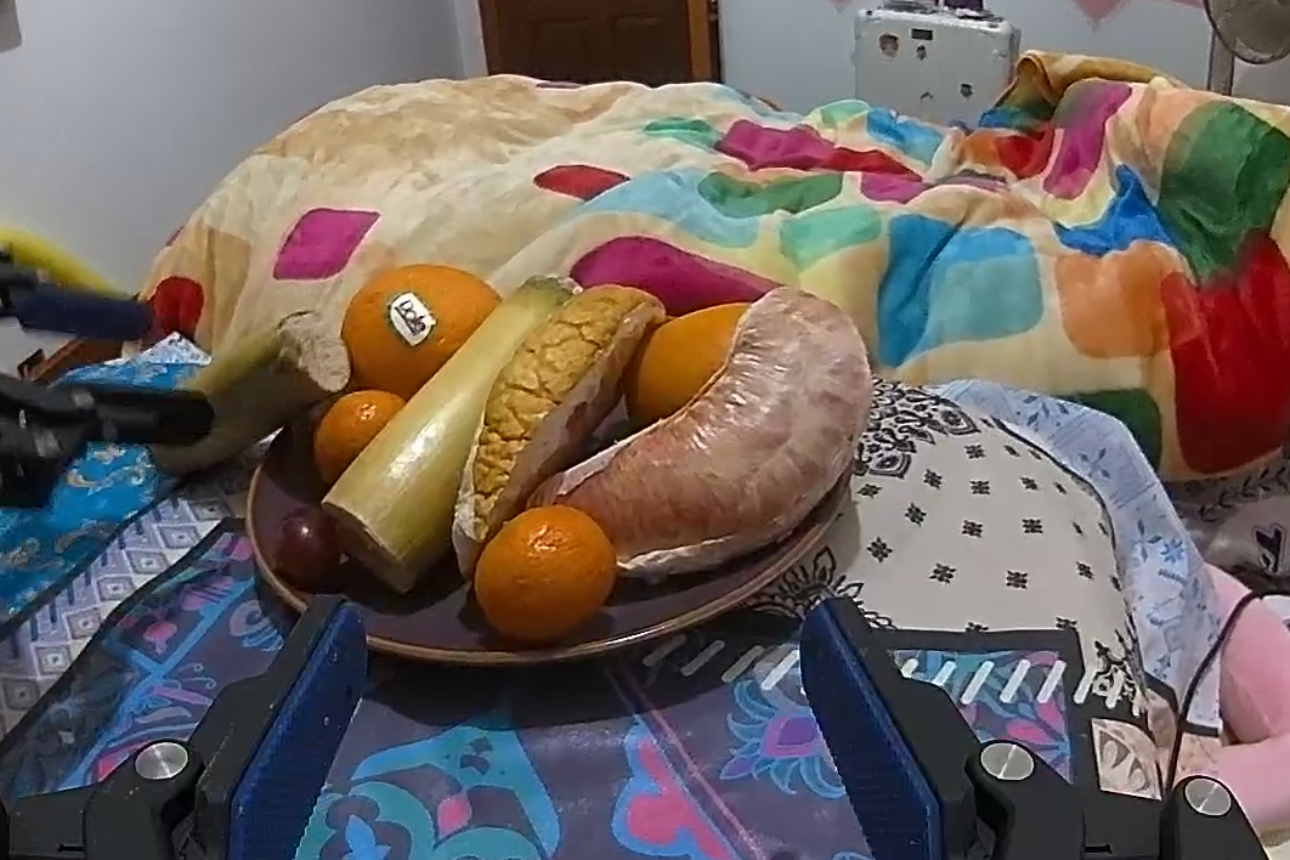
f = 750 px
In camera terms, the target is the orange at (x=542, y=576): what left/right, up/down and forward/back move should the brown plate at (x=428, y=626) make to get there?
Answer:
0.030 meters right; 0.018 meters up; 0.024 meters back
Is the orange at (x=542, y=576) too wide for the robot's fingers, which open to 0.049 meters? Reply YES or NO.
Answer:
NO
